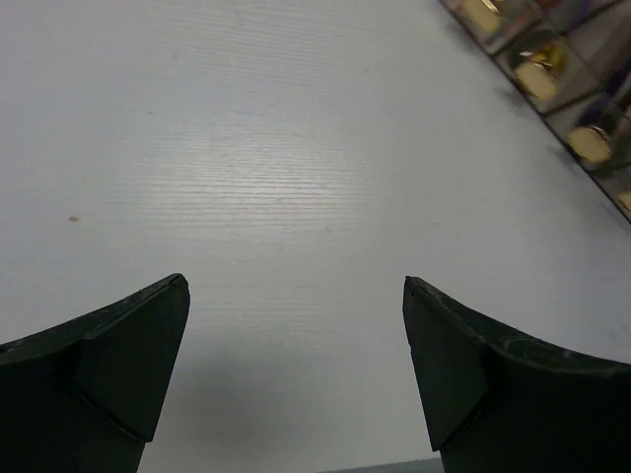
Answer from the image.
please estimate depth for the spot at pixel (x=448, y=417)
10 cm
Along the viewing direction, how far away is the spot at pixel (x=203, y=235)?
31 cm
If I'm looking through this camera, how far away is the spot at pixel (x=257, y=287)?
32 cm
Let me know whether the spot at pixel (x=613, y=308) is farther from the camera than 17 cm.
yep
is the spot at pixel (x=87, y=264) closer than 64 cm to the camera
yep
